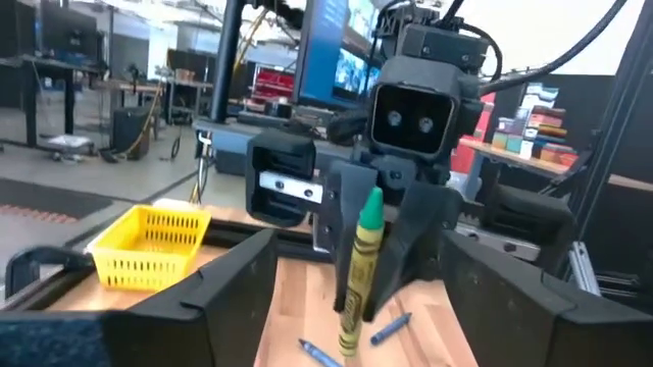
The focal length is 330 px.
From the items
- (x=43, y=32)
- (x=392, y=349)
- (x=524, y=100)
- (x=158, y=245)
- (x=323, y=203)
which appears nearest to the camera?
(x=323, y=203)

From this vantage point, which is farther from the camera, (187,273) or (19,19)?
(19,19)

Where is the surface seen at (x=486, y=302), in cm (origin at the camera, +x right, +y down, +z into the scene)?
(3.8, 2.8, 8.0)

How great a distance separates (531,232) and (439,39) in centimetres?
13.5

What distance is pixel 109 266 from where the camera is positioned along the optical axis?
37.5 cm

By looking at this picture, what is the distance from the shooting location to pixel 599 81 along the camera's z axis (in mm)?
2222

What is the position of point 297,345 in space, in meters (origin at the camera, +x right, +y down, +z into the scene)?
(-0.035, 0.174, 0.361)

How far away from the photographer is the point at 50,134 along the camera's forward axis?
3645 millimetres

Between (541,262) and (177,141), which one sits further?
(177,141)

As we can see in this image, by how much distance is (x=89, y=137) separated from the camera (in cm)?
379.5

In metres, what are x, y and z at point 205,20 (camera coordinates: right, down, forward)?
(-1.663, -2.225, 4.400)

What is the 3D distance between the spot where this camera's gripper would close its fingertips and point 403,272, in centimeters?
5.6

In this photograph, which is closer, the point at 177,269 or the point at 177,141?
the point at 177,269

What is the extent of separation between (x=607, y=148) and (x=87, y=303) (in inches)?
29.85

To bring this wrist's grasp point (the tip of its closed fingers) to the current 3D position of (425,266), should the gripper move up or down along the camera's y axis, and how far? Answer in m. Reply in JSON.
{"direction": "down", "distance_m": 0.025}

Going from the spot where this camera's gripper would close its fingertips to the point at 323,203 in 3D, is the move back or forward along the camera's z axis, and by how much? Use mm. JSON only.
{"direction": "forward", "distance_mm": 84}

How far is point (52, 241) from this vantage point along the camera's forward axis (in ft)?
6.335

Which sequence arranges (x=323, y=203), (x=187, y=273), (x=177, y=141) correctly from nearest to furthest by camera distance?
(x=323, y=203) → (x=187, y=273) → (x=177, y=141)

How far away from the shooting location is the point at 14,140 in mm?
3323

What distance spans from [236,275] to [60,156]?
13.895 ft

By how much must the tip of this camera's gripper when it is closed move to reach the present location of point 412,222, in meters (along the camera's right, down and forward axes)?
(0.032, -0.001, 0.056)

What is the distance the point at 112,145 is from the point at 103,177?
0.744m

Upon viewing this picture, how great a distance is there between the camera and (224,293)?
0.065m

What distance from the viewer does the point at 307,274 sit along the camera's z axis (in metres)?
0.508

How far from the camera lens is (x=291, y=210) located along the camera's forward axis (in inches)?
9.07

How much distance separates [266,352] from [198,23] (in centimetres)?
496.2

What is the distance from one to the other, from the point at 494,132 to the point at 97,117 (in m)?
4.624
